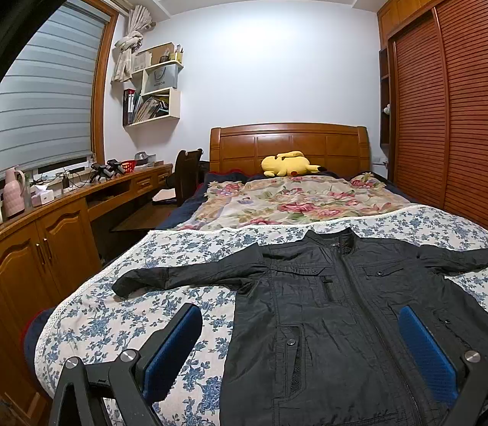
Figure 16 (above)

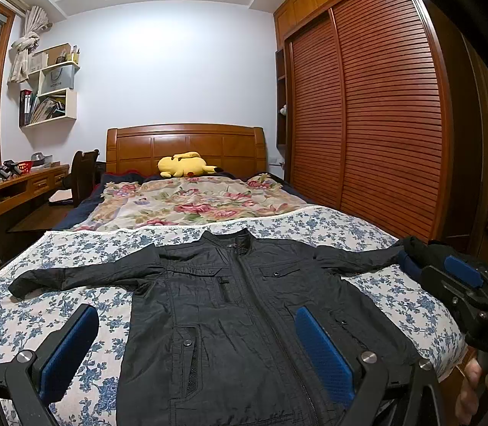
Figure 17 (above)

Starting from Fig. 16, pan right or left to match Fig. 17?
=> right
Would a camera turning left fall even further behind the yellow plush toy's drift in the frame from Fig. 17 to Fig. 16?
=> yes
